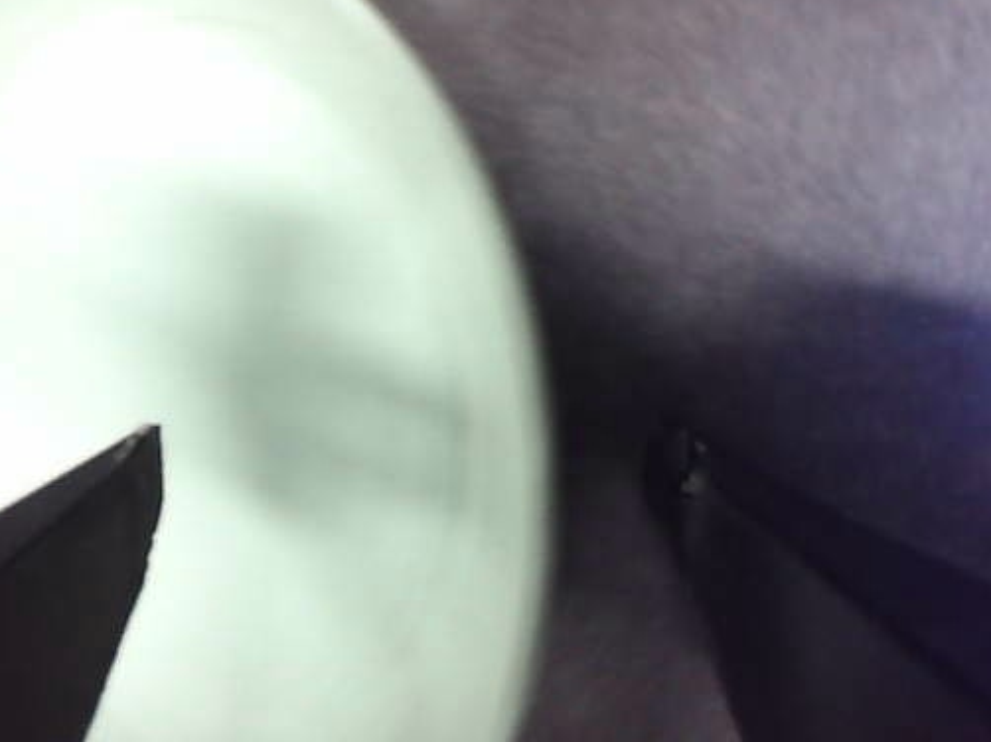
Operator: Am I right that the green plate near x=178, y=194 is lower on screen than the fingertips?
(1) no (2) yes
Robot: (1) no
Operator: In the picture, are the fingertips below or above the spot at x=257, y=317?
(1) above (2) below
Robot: (2) below
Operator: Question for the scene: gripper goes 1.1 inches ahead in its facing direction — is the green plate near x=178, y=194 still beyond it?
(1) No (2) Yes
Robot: (2) Yes
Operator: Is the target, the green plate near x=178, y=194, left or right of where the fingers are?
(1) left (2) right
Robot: (1) left
